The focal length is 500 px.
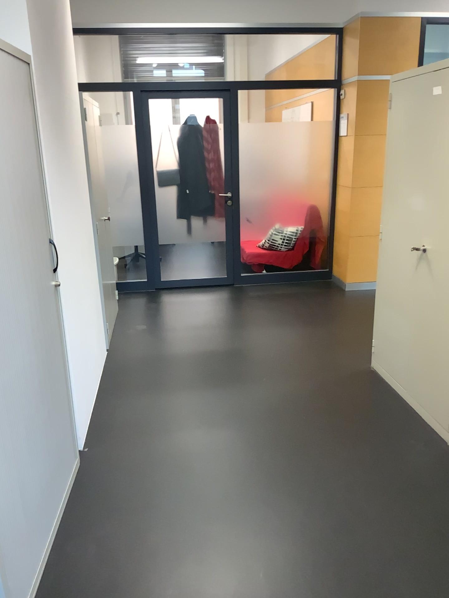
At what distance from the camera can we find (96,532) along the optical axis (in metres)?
2.05

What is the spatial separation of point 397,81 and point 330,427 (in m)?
1.95

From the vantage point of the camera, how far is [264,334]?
13.6 ft

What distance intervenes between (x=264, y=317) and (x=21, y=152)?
3.05m

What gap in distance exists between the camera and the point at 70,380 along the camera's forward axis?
8.39 ft

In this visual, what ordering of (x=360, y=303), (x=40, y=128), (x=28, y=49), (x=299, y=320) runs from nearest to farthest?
1. (x=28, y=49)
2. (x=40, y=128)
3. (x=299, y=320)
4. (x=360, y=303)

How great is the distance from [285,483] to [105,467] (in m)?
0.89

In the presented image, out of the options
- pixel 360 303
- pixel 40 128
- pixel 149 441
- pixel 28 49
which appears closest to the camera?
pixel 28 49

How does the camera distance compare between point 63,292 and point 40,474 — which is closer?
point 40,474

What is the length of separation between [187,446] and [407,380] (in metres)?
1.36

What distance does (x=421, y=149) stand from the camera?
8.85 ft

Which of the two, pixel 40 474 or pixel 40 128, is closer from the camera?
pixel 40 474

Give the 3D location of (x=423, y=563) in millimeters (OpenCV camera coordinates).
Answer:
(749, 1016, 1863)

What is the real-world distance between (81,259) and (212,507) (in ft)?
5.46

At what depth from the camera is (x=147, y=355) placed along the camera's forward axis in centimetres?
380

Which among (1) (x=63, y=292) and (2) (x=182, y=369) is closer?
(1) (x=63, y=292)

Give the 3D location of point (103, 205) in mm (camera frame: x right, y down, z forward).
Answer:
(-981, -707, 4039)

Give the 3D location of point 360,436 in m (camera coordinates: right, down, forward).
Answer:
(0.73, 0.77, 2.66)

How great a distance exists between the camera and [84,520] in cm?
211

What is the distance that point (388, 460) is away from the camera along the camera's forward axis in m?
2.46

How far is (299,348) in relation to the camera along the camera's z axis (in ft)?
12.6

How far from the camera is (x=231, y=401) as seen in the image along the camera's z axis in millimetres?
3090

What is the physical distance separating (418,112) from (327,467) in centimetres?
192
